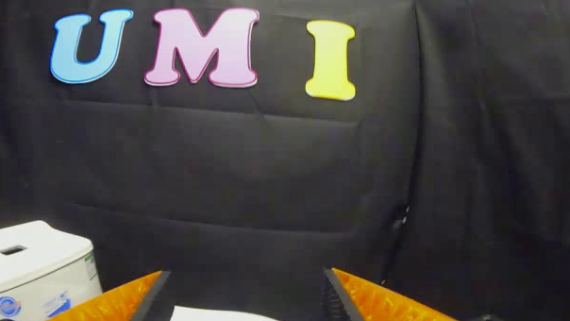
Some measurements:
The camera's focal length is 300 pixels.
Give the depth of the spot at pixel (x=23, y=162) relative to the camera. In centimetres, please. 86.5
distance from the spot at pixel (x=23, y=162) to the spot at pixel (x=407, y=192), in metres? 1.494
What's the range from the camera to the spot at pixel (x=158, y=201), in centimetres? 95.9
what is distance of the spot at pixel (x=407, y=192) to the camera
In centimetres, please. 106.1
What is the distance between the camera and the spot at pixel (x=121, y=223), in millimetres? 950
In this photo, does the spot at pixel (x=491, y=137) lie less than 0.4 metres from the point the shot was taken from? Nope
